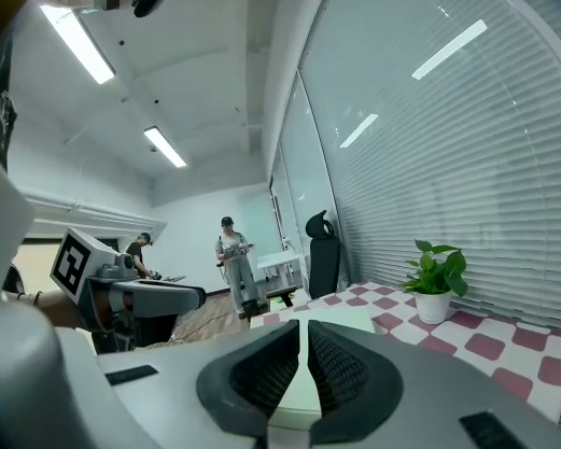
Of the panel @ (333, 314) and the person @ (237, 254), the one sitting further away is the person.
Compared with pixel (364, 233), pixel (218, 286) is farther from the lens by 3.03 metres.
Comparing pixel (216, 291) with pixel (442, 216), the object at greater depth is pixel (216, 291).
